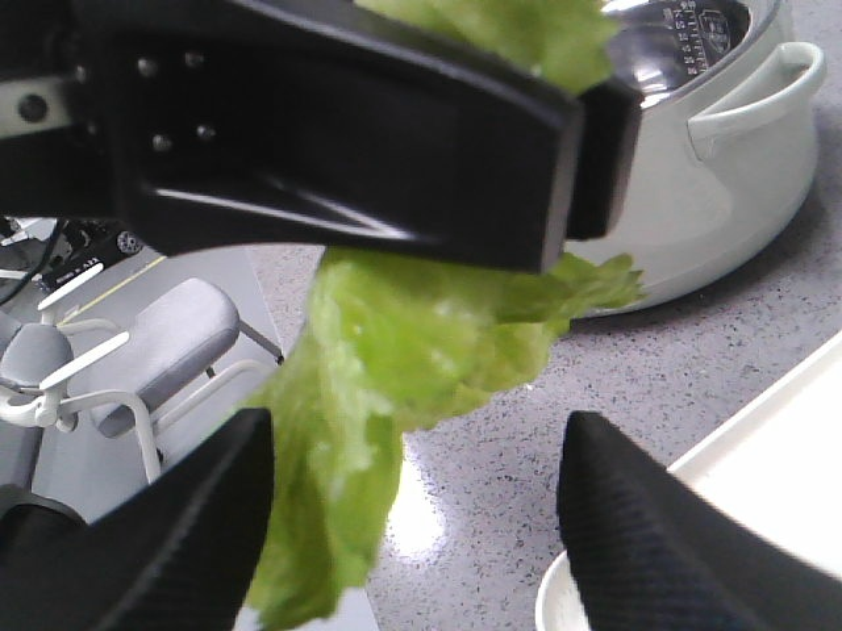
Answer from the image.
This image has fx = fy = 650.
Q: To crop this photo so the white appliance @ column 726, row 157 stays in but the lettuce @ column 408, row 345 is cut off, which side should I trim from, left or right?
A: left
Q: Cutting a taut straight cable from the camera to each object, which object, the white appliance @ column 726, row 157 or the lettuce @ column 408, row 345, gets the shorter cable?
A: the lettuce
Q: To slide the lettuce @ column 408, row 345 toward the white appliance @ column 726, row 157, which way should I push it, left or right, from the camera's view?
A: right
